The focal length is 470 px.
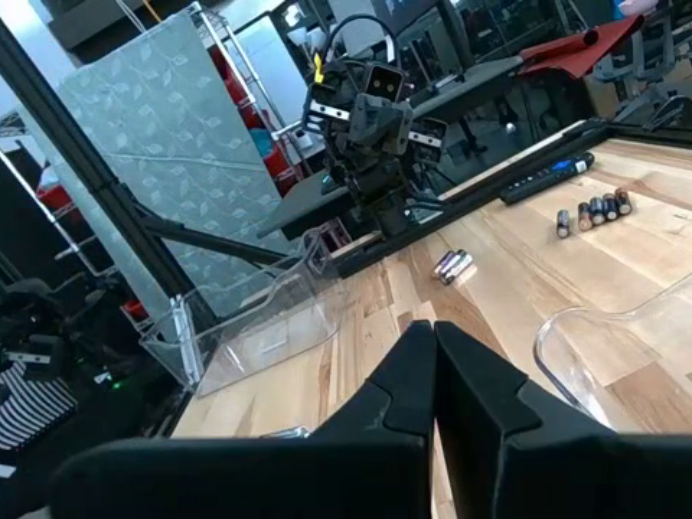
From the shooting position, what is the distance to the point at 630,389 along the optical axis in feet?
0.94

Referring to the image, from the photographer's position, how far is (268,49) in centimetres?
275.0

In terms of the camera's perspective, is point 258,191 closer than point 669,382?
No

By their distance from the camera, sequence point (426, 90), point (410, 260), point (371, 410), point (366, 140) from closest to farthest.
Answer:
point (371, 410) → point (366, 140) → point (410, 260) → point (426, 90)

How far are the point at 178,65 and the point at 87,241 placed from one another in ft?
3.18

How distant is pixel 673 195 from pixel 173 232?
26.46 inches

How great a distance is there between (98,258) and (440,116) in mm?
2020

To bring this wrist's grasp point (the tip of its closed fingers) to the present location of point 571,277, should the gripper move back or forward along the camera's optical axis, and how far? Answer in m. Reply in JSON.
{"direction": "forward", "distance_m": 0.323}

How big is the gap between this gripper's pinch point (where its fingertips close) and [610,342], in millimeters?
287

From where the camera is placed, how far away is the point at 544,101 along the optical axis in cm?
247.9

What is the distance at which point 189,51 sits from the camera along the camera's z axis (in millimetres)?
2157

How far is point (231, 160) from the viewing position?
2.30 metres

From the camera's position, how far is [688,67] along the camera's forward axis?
2.94m

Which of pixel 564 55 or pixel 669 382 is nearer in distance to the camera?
pixel 669 382

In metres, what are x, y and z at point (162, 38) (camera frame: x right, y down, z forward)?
(-0.792, -0.963, 2.119)

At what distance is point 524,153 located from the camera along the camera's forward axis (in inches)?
33.25

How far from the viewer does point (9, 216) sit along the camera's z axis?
2.34m

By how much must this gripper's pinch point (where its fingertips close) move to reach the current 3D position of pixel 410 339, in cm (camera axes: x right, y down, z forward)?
(-0.9, -0.2, -1.3)

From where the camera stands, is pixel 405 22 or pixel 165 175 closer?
pixel 405 22

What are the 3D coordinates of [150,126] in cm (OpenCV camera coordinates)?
(-87.2, -60.2, 220.7)

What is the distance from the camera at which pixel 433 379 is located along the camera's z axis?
7.7cm

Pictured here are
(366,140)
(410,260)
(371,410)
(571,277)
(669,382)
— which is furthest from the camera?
(410,260)

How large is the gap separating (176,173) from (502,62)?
161.9 cm

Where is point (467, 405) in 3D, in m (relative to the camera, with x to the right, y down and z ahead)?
(0.019, 0.023, 0.072)

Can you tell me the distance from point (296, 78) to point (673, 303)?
107.03 inches

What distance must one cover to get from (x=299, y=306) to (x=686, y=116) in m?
0.59

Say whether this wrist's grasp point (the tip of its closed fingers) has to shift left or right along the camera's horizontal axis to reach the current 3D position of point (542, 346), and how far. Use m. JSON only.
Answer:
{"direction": "right", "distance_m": 0.139}
